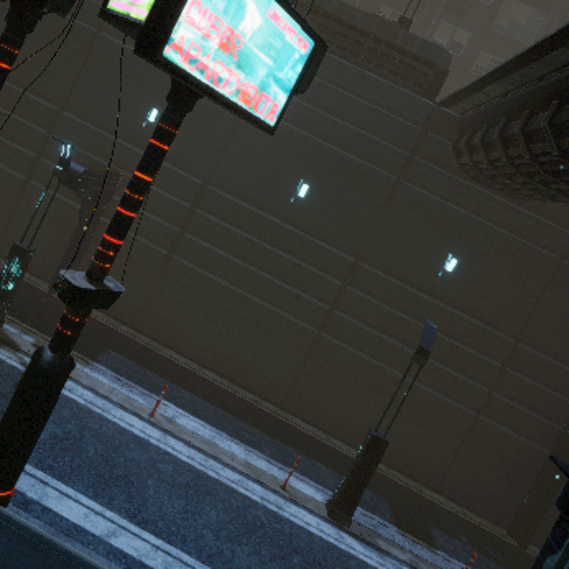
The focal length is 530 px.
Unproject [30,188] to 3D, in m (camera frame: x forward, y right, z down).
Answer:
(18.41, -9.32, -3.57)

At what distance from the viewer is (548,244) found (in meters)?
18.3

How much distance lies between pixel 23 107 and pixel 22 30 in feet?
44.4

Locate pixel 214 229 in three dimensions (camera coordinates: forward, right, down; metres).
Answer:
(18.49, -2.51, -2.06)

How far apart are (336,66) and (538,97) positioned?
309 inches

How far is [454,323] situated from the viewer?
61.9 ft

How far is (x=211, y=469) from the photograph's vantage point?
14.2m

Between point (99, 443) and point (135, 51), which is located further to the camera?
point (99, 443)

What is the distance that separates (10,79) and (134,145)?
17.6 ft

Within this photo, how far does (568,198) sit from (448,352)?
7.38 metres

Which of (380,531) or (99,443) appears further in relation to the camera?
(380,531)

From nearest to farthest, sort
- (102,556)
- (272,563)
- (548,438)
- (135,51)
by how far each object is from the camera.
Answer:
(135,51)
(102,556)
(272,563)
(548,438)

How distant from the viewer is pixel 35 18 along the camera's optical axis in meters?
6.22

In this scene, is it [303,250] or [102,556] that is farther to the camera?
[303,250]

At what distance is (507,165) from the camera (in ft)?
45.5

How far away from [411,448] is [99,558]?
41.2 ft

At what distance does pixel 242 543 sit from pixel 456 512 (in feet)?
32.4

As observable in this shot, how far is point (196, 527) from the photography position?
12049mm

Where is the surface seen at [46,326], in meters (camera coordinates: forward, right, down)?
(16.29, -7.36, 1.18)

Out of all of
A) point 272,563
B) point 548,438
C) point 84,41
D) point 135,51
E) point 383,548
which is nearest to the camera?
point 135,51

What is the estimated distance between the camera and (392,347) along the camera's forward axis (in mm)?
19097

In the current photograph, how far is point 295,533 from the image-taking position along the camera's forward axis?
13.7 m

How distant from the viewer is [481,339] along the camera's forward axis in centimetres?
1893
